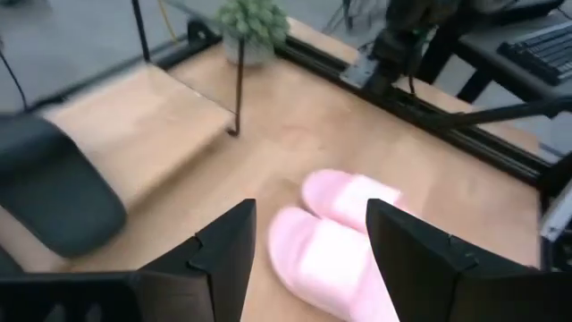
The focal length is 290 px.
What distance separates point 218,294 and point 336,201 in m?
0.335

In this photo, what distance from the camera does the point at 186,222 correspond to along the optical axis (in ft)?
1.271

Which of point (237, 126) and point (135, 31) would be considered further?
point (135, 31)

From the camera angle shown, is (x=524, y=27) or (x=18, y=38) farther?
(x=18, y=38)

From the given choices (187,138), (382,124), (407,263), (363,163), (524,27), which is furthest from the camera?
(524,27)

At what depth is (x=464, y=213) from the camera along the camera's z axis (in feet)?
1.585

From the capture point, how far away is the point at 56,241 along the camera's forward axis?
0.276 m

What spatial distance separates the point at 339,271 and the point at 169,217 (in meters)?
0.231

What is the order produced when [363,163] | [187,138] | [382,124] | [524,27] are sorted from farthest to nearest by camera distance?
[524,27] → [382,124] → [363,163] → [187,138]

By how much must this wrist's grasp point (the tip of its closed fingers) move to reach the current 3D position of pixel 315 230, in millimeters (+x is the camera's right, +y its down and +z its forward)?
(25, 65, 258)

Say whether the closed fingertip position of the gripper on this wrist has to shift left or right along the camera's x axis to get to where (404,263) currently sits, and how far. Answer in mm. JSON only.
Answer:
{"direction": "right", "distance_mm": 22}

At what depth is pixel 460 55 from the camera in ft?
2.721

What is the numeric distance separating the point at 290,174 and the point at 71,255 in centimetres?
29.5

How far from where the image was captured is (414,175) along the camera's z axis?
51.8 centimetres

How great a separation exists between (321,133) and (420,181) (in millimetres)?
196

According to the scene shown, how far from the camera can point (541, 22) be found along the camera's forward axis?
0.939 m

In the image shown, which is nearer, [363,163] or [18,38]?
[363,163]

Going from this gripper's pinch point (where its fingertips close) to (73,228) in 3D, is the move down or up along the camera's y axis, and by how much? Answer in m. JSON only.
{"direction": "down", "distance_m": 0.046}

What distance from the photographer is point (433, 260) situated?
6.7 centimetres

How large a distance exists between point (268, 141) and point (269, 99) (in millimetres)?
112

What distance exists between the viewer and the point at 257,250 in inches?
14.98

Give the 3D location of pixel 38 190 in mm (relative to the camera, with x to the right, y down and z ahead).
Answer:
(-268, 28, 308)

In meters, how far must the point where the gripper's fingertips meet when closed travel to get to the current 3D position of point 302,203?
0.332

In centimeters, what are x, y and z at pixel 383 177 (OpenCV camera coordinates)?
(16.6, 2.4, 50.1)

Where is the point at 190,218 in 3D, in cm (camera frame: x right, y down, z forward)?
(-13.2, 7.4, 39.1)

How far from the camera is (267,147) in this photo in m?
0.495

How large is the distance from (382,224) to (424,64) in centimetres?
92.4
